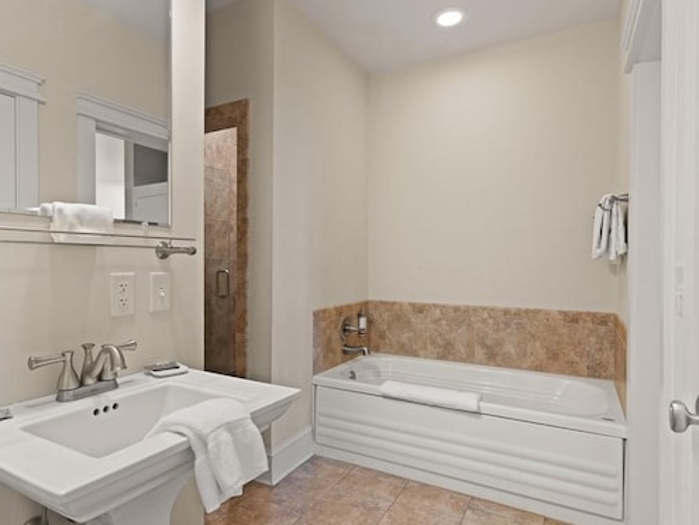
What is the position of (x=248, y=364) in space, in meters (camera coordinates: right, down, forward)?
(-0.58, 0.58, 2.57)

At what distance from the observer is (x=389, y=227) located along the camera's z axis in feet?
11.6

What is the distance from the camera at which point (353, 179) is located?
3.37 m

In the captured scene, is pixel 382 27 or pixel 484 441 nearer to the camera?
pixel 484 441

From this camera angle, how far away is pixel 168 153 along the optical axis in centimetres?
160

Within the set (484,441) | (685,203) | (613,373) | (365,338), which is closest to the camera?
(685,203)

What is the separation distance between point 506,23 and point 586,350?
2.07 meters

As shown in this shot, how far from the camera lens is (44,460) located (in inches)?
34.8

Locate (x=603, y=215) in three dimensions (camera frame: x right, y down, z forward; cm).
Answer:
(129, -24, 242)

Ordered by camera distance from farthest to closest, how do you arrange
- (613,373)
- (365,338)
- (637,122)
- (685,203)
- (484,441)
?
(365,338) → (613,373) → (484,441) → (637,122) → (685,203)

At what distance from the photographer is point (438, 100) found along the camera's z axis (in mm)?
3361

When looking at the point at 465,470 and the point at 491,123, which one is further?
the point at 491,123

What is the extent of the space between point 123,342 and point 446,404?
66.0 inches

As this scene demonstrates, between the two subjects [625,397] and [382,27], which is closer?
[625,397]

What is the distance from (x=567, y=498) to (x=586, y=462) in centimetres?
20

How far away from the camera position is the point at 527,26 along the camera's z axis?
293 centimetres

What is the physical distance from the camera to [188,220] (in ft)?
5.50

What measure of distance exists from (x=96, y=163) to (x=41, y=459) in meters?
0.88

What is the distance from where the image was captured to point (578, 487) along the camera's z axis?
7.04 ft

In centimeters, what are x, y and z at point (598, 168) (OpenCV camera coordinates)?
(152, -57, 291)

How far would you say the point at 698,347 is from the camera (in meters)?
0.98

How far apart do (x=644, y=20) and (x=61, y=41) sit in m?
1.96

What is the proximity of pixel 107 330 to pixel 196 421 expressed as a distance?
0.55 meters
